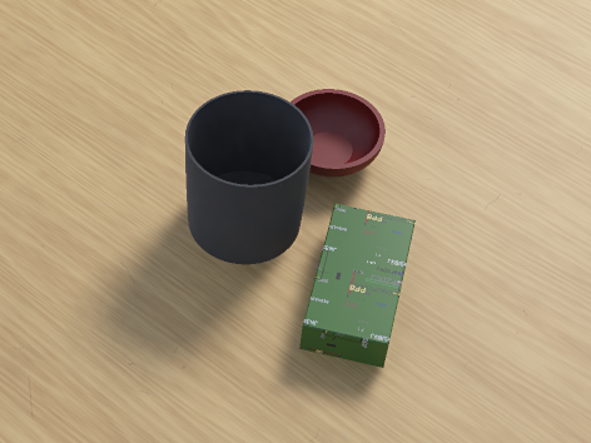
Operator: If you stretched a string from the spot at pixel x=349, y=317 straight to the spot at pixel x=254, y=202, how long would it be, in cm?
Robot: about 10 centimetres
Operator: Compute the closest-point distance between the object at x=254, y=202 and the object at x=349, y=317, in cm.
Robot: about 2 centimetres
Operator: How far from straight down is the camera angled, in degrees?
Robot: about 38 degrees
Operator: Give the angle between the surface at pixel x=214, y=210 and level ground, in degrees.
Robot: about 89 degrees
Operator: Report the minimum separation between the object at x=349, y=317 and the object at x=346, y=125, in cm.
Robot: about 3 centimetres
